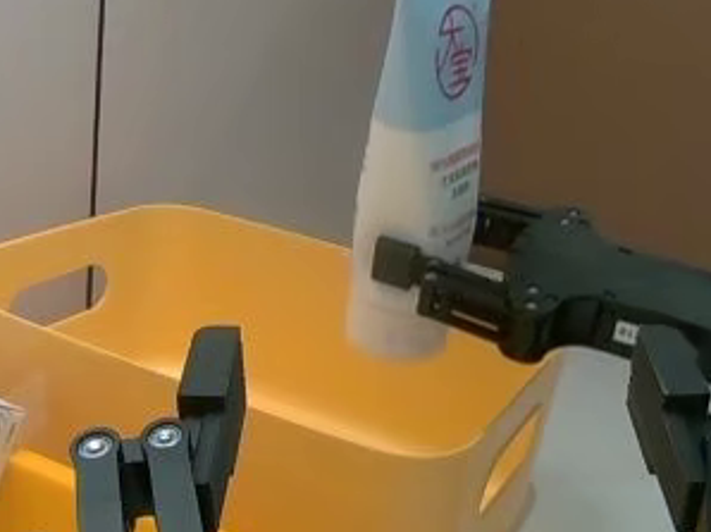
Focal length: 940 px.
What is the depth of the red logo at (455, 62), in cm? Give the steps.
True size: about 3.5 cm
Opposite edges: (451, 99), (463, 9)
Size in pixels = sqrt((463 - 451)^2 + (99 - 9)^2) = 91 px
Depth = focal length * true size / size in pixels = 940 * 3.5 / 91 = 36.2 cm
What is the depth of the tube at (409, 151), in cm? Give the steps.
True size: about 4.7 cm
Opposite edges: (367, 147), (479, 159)
Size in pixels = sqrt((479 - 367)^2 + (159 - 147)^2) = 113 px
Depth = focal length * true size / size in pixels = 940 * 4.7 / 113 = 39.1 cm
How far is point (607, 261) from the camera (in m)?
0.387
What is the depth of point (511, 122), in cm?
94.3
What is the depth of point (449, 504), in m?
0.382
